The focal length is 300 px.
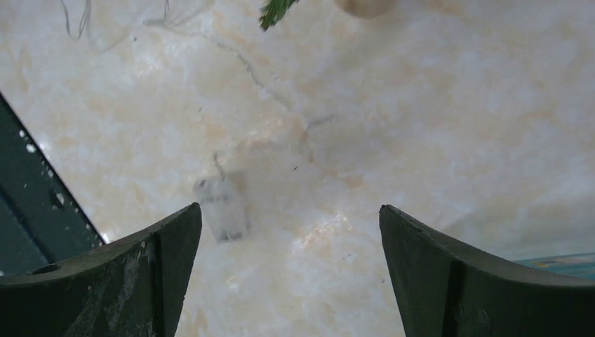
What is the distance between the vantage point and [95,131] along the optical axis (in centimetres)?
33.3

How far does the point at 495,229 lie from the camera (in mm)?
332

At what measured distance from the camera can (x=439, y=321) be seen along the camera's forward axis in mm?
88

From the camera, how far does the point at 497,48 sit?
12.37 inches

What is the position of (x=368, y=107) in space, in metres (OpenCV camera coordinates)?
(0.075, -0.068, 0.323)

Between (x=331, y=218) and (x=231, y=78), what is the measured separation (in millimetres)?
186

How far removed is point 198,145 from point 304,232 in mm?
151

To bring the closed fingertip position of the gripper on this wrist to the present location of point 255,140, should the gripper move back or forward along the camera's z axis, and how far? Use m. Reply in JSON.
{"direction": "forward", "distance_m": 0.181}

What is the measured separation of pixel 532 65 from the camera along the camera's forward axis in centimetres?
31.5

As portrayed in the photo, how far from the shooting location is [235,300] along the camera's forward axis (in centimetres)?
34.8

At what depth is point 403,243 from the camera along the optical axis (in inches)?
4.61

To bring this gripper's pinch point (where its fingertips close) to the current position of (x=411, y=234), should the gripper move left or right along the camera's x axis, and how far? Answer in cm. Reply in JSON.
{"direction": "right", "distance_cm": 4.5}

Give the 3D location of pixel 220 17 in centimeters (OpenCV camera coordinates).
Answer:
(-8.2, -16.1, 31.9)

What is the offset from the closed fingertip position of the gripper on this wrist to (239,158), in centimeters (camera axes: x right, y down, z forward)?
(-6.0, -3.4, 18.3)

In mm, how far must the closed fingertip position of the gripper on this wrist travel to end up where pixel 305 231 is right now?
195

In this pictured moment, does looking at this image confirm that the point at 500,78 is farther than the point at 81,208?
No

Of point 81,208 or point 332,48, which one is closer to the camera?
point 332,48

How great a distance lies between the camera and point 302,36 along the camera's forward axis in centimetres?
31.8

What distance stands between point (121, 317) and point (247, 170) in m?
0.256

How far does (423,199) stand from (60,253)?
415mm

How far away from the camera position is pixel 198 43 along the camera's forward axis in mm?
322

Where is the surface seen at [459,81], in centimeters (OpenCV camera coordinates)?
(17.2, -9.5, 31.8)

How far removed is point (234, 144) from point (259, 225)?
94 mm

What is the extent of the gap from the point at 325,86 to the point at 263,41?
8.1cm
